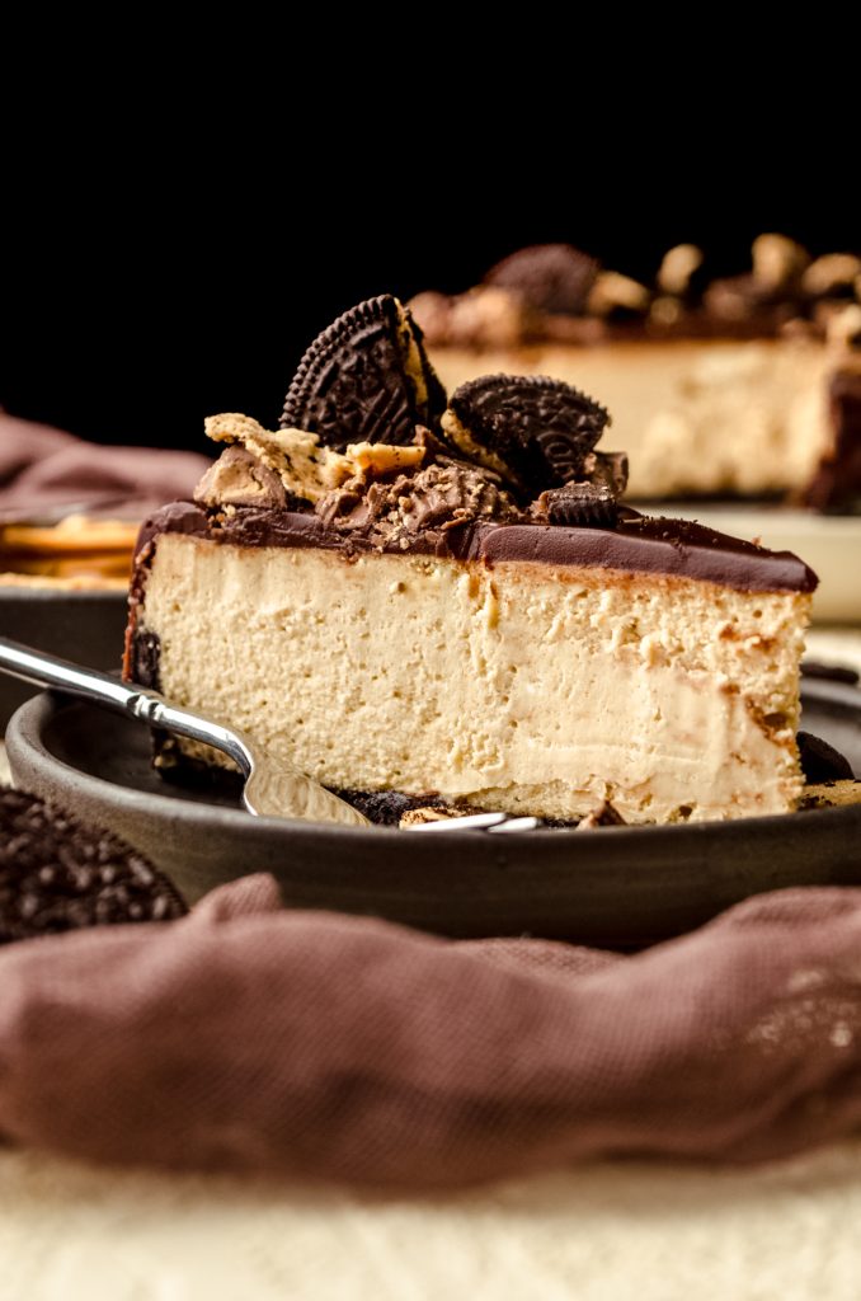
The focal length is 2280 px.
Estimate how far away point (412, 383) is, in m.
0.427
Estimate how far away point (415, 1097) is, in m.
0.295
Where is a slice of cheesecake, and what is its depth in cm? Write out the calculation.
Pixel: (465, 600)
Edges: (168, 506), (798, 709)
Apparent span = √((798 − 168)² + (709 − 506)²) = 662 px
Physical span ≈ 11.9 cm
Distance = focal length × physical span / apparent span = 2280 × 11.9 / 662 = 41.0 cm
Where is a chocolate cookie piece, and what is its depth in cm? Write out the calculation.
Pixel: (526, 428)
Edges: (445, 413), (596, 441)
Apparent span = √((596 − 445)² + (441 − 413)²) = 154 px
Physical span ≈ 2.9 cm
Distance = focal length × physical span / apparent span = 2280 × 2.9 / 154 = 42.9 cm
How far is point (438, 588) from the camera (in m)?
0.408
